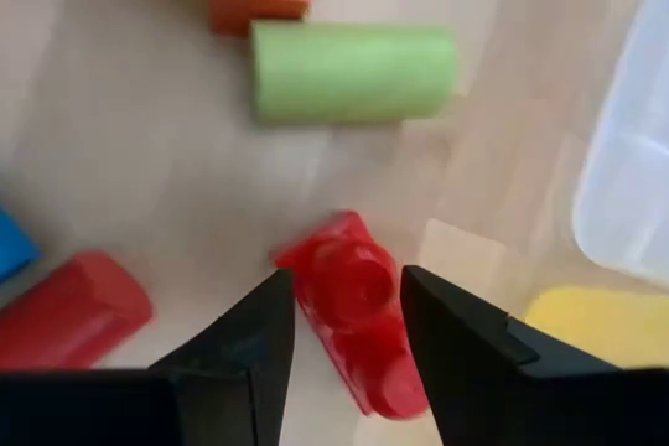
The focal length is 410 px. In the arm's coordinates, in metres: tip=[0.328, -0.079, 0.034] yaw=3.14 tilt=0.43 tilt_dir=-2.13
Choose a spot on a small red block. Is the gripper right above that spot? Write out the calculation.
Small red block: pixel (351, 304)
Spot straight below the gripper: (334, 285)
Offset right in the picture ~ 0.005 m
Offset up in the picture ~ -0.006 m
Picture right, in the arm's axes = (cos(yaw), sin(yaw)) = (cos(3.14), sin(3.14)) = (-1.000, 0.002)
Picture up, in the arm's axes = (-sin(yaw), cos(yaw)) = (-0.002, -1.000)
Move = offset right * picture right + offset up * picture up = 0.005 * (-1.000, 0.002) + (-0.006) * (-0.002, -1.000) = (-0.005, 0.006) m
Goal = tip + move = (0.328, -0.079) + (-0.005, 0.006) = (0.323, -0.073) m
Distance to move = sqrt((-0.005)**2 + 0.006**2) = 0.008 m
Lined up (within 0.02 m)? 0.008 < 0.02, so yes
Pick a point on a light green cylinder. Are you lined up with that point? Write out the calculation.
Light green cylinder: pixel (356, 72)
Spot straight below the gripper: (334, 285)
Offset right in the picture ~ 0.005 m
Offset up in the picture ~ 0.062 m
Picture right, in the arm's axes = (cos(yaw), sin(yaw)) = (cos(3.14), sin(3.14)) = (-1.000, 0.002)
Picture up, in the arm's axes = (-sin(yaw), cos(yaw)) = (-0.002, -1.000)
Move = offset right * picture right + offset up * picture up = 0.005 * (-1.000, 0.002) + 0.062 * (-0.002, -1.000) = (-0.005, -0.062) m
Goal = tip + move = (0.328, -0.079) + (-0.005, -0.062) = (0.323, -0.141) m
Distance to move = sqrt((-0.005)**2 + (-0.062)**2) = 0.062 m
Lined up (within 0.02 m)? 0.062 >= 0.02, so no
